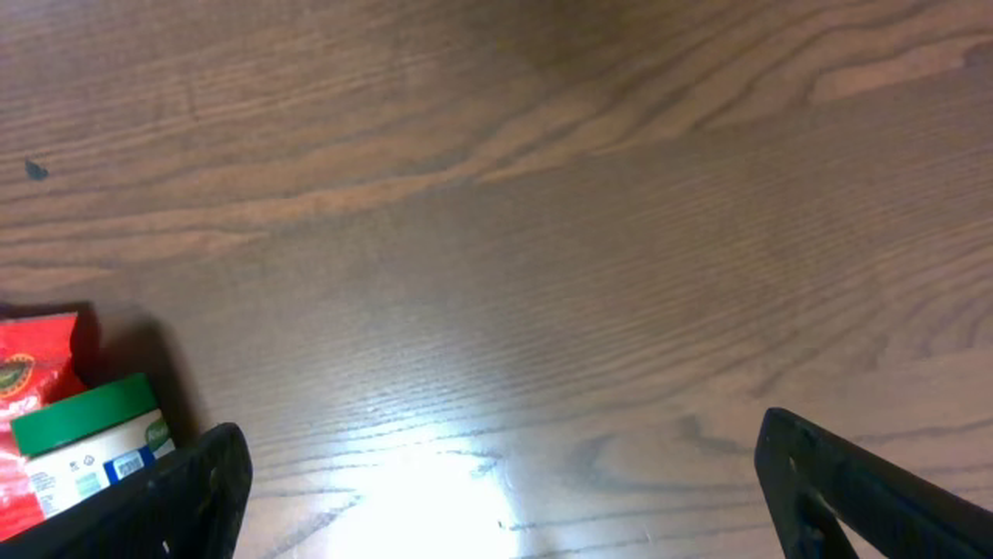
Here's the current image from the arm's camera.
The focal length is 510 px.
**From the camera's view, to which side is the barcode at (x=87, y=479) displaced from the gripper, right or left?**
Left

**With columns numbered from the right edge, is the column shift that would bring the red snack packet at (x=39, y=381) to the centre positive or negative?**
Negative

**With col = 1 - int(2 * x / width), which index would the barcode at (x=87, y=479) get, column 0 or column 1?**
Column 1

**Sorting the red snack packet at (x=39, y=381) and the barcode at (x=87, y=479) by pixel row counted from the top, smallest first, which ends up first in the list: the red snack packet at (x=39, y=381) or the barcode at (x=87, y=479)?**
The red snack packet

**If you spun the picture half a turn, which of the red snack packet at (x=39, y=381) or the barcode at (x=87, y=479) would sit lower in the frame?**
The red snack packet

